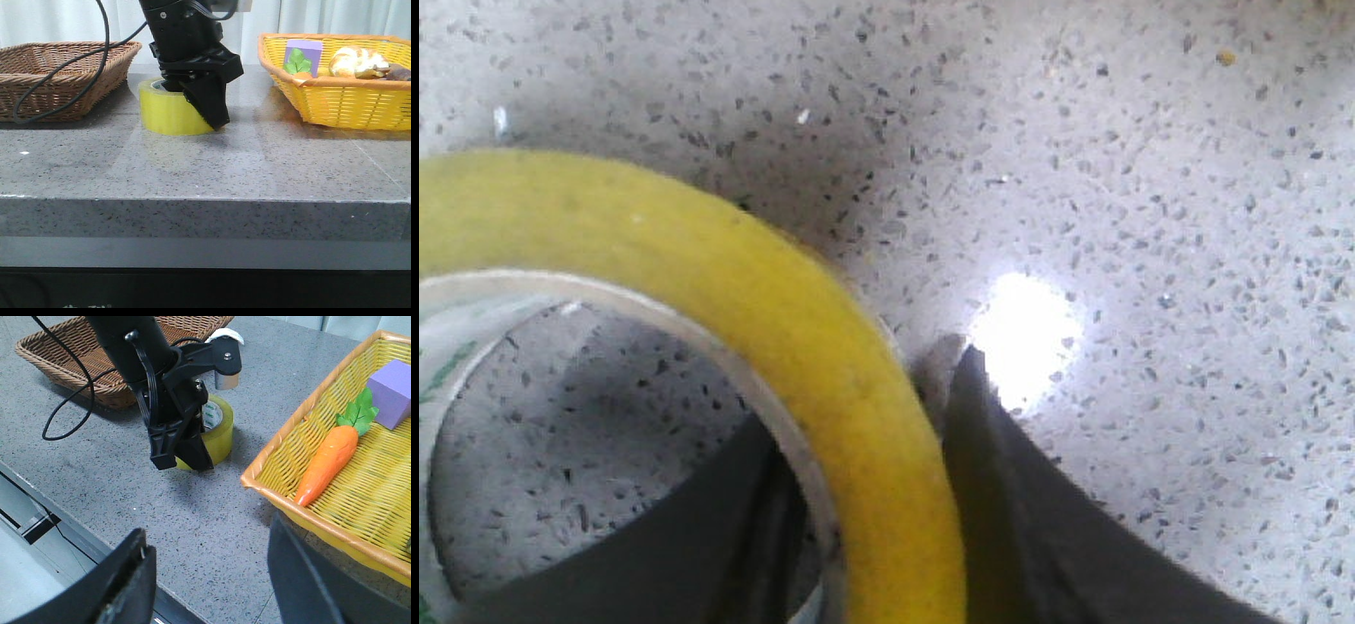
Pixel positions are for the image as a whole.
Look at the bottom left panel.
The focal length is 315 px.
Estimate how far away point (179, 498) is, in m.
0.38
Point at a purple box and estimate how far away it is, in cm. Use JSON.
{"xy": [391, 383], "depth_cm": 41.3}
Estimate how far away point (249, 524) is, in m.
0.35
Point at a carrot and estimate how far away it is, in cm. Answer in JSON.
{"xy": [328, 460], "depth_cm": 36.9}
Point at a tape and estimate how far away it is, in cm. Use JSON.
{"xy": [221, 434], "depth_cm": 38.6}
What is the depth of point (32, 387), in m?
0.55
